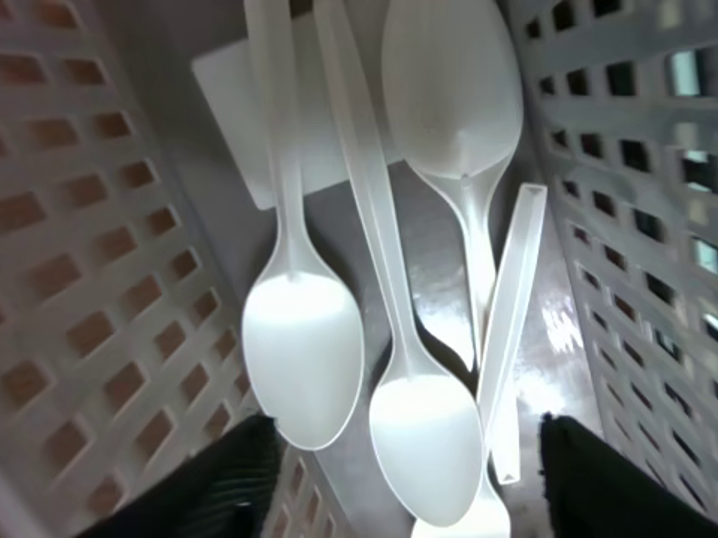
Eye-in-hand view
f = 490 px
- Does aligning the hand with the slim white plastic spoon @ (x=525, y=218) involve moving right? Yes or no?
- yes
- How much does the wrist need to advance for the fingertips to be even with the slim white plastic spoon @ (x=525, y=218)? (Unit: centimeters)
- around 6.6 centimetres
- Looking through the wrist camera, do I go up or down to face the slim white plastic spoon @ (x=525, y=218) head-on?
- up
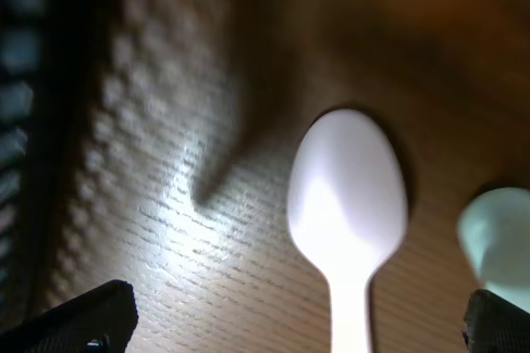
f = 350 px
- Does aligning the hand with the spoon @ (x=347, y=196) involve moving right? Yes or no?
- yes
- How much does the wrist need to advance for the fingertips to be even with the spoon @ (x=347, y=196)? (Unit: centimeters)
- around 1.9 centimetres
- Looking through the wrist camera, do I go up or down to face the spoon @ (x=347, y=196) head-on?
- up
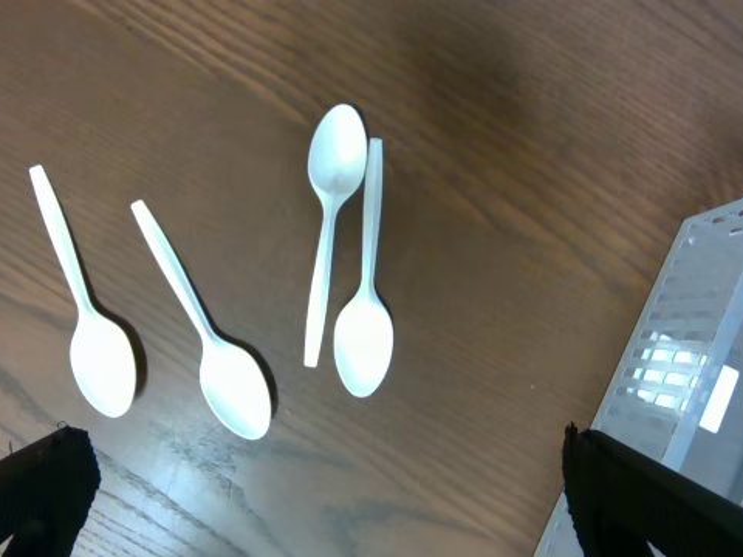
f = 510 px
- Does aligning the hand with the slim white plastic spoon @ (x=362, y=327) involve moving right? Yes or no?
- yes
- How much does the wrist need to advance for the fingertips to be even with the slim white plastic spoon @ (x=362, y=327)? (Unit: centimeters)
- around 20.2 centimetres
